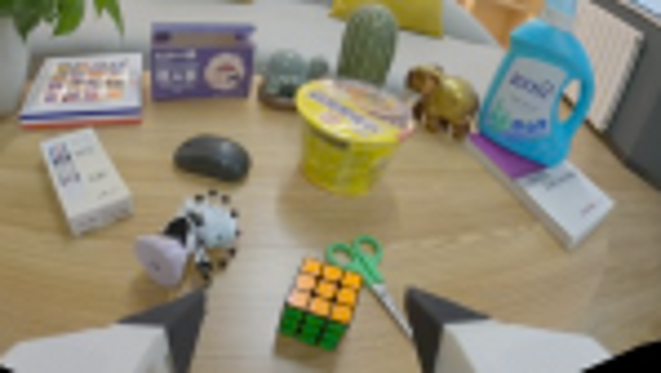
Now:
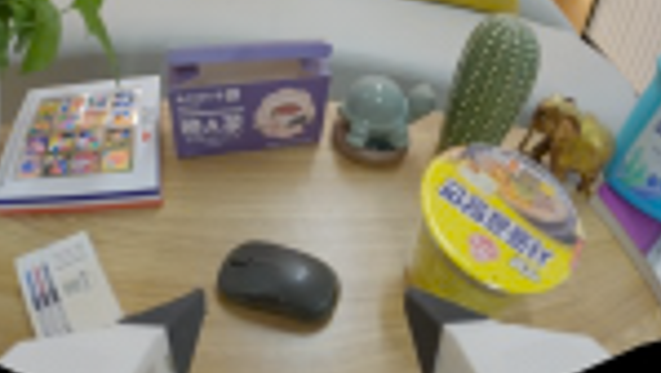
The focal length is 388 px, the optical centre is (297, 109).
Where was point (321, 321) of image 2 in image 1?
[238, 181]
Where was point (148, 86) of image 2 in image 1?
[134, 59]
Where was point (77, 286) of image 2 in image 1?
[85, 153]
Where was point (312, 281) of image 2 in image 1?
[232, 153]
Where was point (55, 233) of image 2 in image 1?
[66, 137]
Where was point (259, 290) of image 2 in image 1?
[199, 154]
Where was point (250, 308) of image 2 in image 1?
[194, 174]
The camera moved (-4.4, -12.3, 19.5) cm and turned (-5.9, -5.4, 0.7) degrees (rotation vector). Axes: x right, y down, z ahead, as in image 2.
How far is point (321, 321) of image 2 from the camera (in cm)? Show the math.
Match in image 1: (238, 181)
Lens distortion: too large to triangulate
Depth by eye ≈ 26.8 cm
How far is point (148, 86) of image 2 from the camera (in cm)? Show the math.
Match in image 1: (134, 59)
Lens distortion: too large to triangulate
Depth by eye ≈ 45.2 cm
